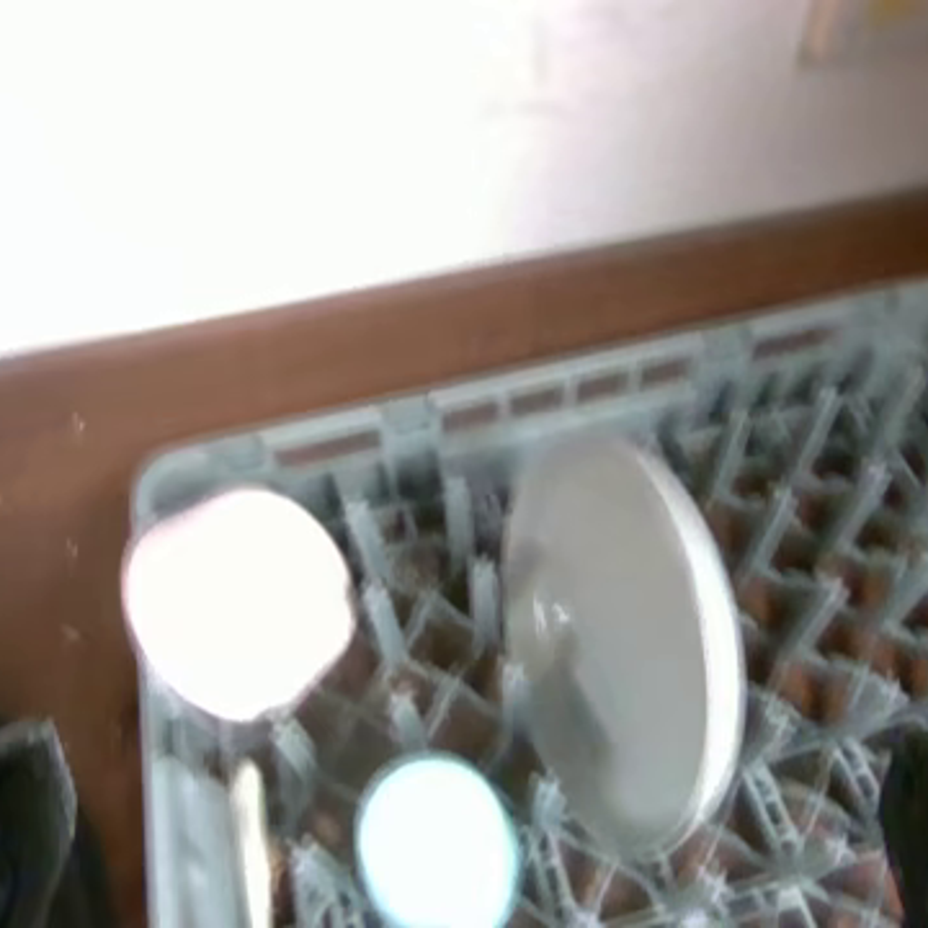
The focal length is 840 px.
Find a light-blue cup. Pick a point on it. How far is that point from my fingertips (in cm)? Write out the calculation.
Where the fingertips would meet: pixel (462, 771), depth ≈ 9.5 cm
Light-blue cup: pixel (439, 859), depth ≈ 33.4 cm
Forward = object depth - fingertip depth = 33.4 - 9.5 = 23.9 cm
Right of the fingertips ≈ -1.0 cm
Down from the fingertips ≈ 12.4 cm
Distance = √(forward² + right² + down²) = √(23.9² + (-1.0)² + 12.4²) = 26.9 cm
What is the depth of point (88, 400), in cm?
61.4
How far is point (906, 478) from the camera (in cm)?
52.9
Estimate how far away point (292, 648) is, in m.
0.400
